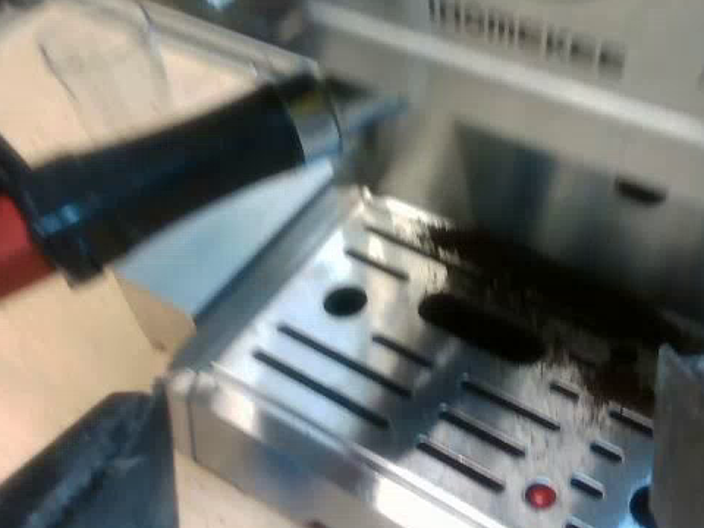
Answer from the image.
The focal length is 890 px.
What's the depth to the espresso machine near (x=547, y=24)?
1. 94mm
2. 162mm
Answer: 2
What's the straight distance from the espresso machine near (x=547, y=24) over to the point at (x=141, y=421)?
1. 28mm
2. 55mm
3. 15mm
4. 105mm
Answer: 4
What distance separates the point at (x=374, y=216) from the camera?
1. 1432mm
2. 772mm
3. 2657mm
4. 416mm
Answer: 4
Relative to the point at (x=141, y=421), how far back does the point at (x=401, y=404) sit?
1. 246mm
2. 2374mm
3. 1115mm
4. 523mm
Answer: 1
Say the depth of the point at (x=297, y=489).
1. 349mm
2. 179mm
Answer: 1
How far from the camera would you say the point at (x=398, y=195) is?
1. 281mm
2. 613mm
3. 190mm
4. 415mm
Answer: 4
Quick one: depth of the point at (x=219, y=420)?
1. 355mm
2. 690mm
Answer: 1
